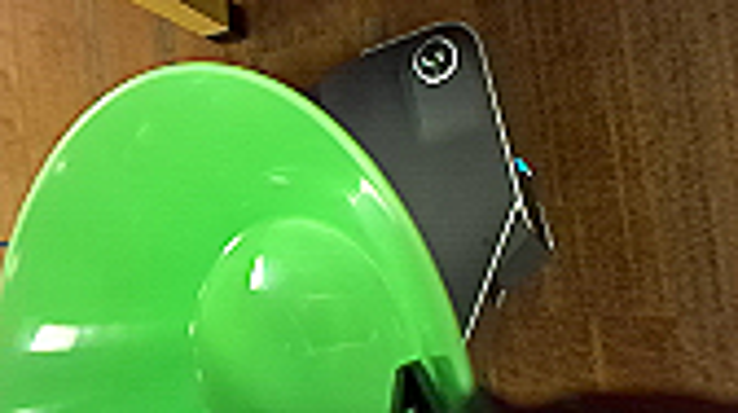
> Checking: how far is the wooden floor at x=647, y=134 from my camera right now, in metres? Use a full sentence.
The wooden floor at x=647, y=134 sits 0.633m from the camera.
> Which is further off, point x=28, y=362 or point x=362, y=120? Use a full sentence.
Between point x=362, y=120 and point x=28, y=362, the one that lies farther from the camera is point x=362, y=120.
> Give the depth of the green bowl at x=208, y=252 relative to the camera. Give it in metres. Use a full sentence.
The green bowl at x=208, y=252 sits 0.190m from the camera.
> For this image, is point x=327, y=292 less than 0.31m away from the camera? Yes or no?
yes
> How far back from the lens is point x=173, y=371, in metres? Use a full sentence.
The distance from the camera to point x=173, y=371 is 0.184m.
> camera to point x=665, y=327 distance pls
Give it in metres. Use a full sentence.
From where the picture was taken, point x=665, y=327 is about 0.632m away.
